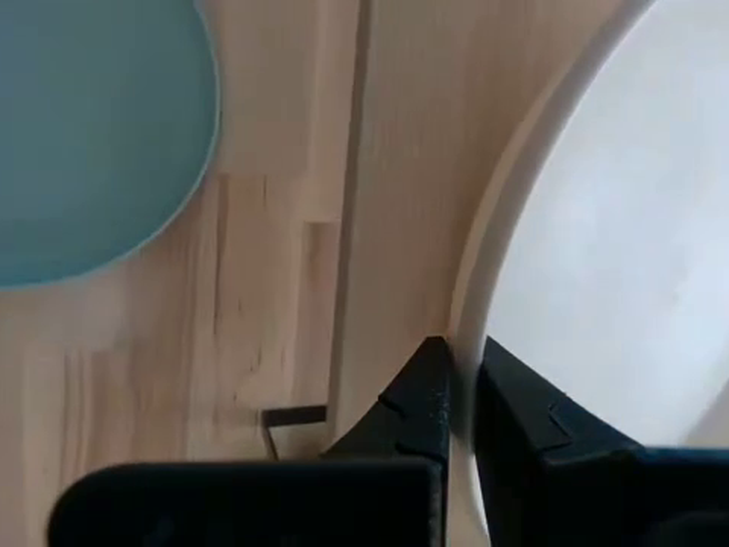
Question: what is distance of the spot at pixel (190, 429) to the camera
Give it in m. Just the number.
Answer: 0.291

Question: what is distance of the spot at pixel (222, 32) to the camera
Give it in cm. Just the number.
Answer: 25.7

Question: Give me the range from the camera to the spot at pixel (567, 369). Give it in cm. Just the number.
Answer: 12.1

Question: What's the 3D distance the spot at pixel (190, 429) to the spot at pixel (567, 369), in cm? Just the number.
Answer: 23.6

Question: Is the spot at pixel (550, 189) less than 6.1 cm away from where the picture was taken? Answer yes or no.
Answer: no

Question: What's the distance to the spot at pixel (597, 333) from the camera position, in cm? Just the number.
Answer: 12.2

